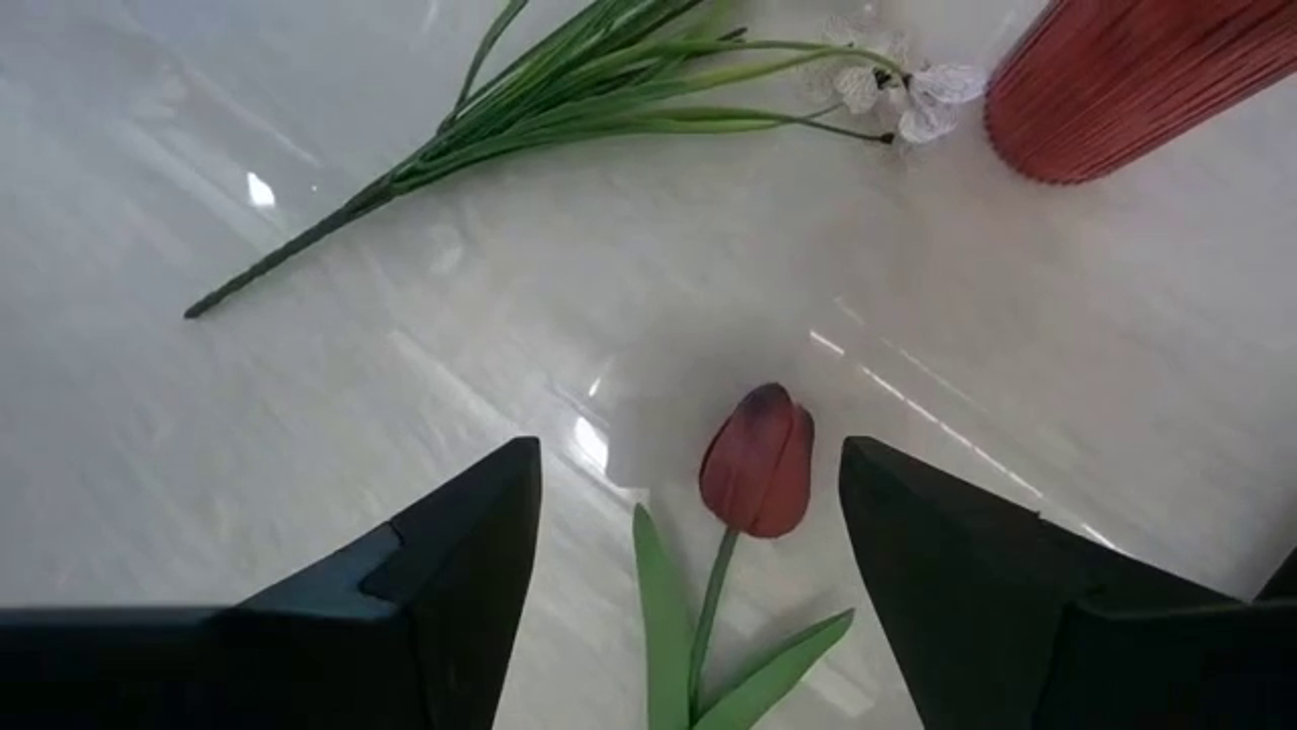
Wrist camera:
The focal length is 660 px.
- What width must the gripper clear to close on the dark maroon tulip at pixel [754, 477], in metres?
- The dark maroon tulip at pixel [754, 477] is roughly 0.033 m across.
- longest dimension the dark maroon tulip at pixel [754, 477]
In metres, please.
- The longest visible dimension of the dark maroon tulip at pixel [754, 477] is 0.047 m.
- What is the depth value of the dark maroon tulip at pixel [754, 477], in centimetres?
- The estimated depth of the dark maroon tulip at pixel [754, 477] from the camera is 20.1 cm.
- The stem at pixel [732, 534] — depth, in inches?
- The range from the camera to the stem at pixel [732, 534] is 8.7 in.
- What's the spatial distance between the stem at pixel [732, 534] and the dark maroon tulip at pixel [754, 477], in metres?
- The stem at pixel [732, 534] and the dark maroon tulip at pixel [754, 477] sit about 0.030 m from each other.
